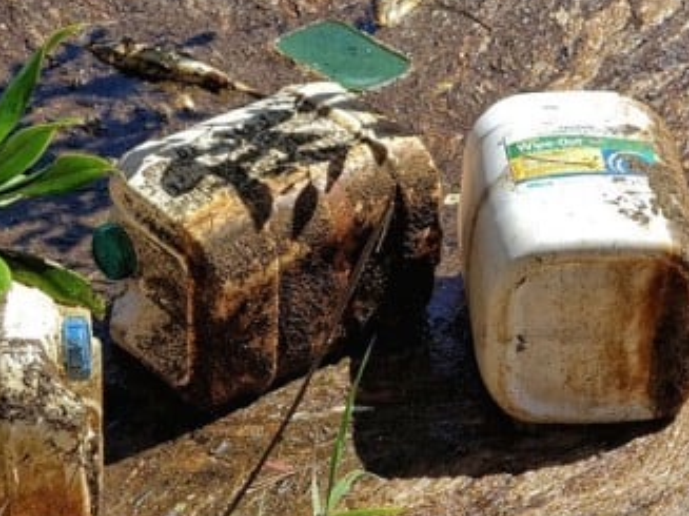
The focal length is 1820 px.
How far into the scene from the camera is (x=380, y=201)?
4.07m

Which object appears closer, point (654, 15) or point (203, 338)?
point (203, 338)

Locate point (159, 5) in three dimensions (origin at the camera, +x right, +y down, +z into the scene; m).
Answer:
(-0.56, -0.76, 5.50)

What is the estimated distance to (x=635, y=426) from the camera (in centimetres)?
408

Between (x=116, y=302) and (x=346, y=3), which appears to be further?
(x=346, y=3)

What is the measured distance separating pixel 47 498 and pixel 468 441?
3.34ft

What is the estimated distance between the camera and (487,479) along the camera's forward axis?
3.96 metres

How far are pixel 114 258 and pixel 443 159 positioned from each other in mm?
1394

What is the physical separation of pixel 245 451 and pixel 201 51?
66.3 inches

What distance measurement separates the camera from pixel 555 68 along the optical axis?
5332 millimetres

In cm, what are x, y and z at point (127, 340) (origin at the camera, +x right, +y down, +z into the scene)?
(-49, 18, 407)

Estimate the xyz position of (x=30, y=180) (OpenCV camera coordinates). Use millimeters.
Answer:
(-439, -109, 2552)

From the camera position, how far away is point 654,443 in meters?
4.04

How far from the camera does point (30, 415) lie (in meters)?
3.40

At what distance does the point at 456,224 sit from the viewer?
15.7 ft

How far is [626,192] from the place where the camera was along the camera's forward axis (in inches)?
152

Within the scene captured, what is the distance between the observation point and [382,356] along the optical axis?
432 centimetres

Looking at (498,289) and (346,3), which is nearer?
(498,289)

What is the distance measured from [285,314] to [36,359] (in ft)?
2.49

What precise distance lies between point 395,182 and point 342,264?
0.73 feet

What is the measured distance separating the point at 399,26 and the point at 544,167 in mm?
1618
